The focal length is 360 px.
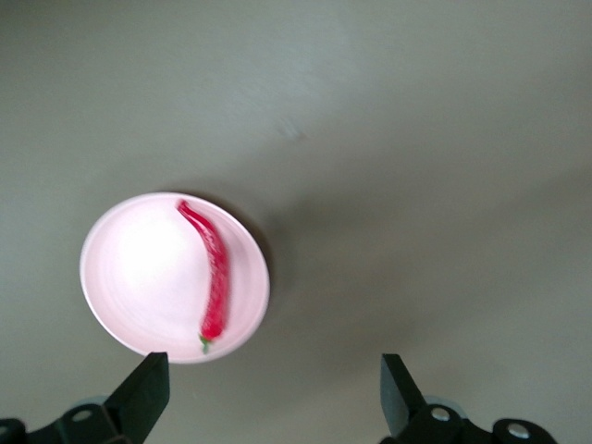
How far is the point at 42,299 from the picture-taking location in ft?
1.326

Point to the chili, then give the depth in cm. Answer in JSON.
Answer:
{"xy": [214, 267], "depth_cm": 38.2}

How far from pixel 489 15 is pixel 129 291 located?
460mm

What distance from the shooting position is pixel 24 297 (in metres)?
0.403

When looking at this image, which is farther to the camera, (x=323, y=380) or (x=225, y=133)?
(x=323, y=380)

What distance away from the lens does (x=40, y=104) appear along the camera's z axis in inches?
13.57

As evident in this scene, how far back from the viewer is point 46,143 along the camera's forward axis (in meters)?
0.355

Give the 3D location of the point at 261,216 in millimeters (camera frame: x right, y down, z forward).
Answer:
(-40, -10, 385)

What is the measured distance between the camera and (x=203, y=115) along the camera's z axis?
353 millimetres

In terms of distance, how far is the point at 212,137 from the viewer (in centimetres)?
35.9

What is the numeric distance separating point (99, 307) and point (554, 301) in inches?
20.56

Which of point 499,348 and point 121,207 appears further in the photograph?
point 499,348

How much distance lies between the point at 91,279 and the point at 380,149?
332mm

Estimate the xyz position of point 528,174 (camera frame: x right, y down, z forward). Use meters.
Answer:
(0.245, -0.055, 0.379)

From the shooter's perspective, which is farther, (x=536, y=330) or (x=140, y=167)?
(x=536, y=330)

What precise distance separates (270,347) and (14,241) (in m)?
0.306

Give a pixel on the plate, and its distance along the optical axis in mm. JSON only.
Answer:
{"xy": [139, 277], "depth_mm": 392}

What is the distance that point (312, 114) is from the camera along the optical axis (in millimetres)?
355

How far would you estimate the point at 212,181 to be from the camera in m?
0.372
